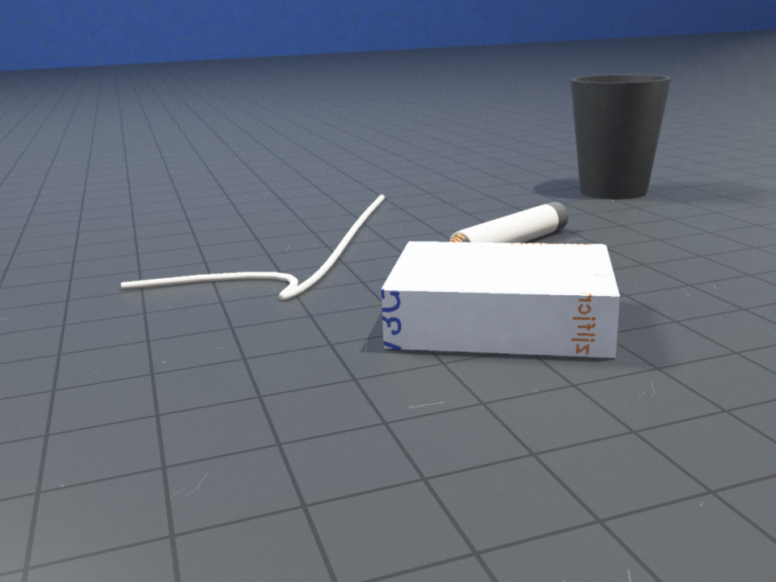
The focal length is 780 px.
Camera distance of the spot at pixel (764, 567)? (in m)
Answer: 0.196 meters
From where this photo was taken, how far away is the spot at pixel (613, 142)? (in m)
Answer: 0.559 meters
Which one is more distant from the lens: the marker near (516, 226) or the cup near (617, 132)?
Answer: the cup
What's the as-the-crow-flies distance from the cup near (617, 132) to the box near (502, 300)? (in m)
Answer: 0.292 meters
